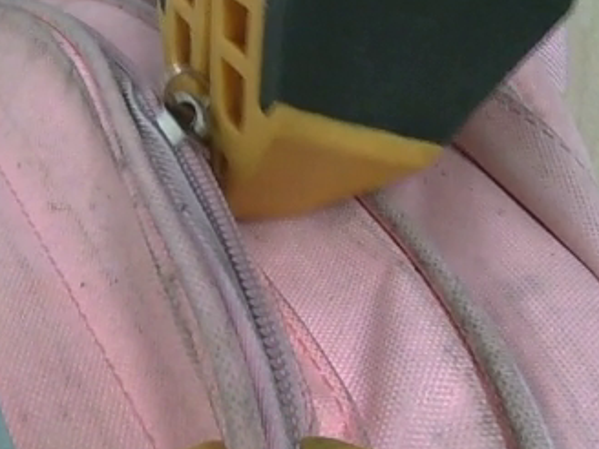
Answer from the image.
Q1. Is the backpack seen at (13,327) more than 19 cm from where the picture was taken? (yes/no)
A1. no

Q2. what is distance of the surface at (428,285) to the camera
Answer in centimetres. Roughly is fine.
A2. That's 15 cm.

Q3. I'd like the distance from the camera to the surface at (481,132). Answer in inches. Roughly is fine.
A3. It's 7 in away.

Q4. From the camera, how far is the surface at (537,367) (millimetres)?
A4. 154 mm or so.

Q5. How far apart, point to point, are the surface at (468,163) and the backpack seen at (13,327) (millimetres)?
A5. roughly 112 mm

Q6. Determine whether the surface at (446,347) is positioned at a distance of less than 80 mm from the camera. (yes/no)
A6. no

